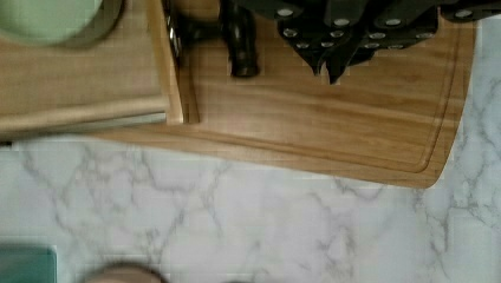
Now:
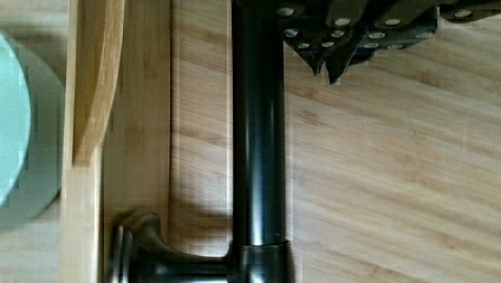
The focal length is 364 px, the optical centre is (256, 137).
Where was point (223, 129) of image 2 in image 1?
out of view
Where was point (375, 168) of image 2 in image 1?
out of view
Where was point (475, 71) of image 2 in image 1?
out of view
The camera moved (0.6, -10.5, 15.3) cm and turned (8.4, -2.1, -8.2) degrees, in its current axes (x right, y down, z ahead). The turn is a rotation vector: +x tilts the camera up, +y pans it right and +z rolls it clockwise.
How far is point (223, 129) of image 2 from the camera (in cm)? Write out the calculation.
Match in image 1: out of view, so can't triangulate
Depth by eye ≈ 21.8 cm
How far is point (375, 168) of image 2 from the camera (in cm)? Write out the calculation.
Match in image 1: out of view, so can't triangulate
Depth by eye ≈ 21.6 cm
